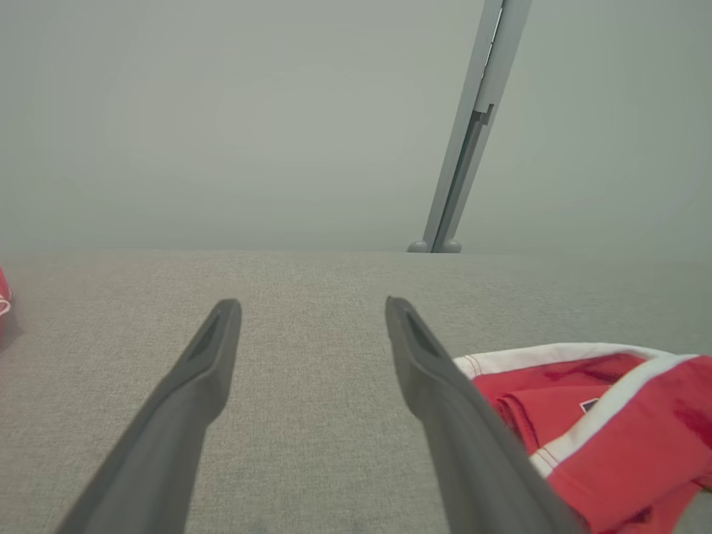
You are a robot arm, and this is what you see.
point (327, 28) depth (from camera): 21.1 inches
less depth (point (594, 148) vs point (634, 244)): point (594, 148)
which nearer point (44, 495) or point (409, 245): point (44, 495)
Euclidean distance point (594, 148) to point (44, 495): 35.4 inches
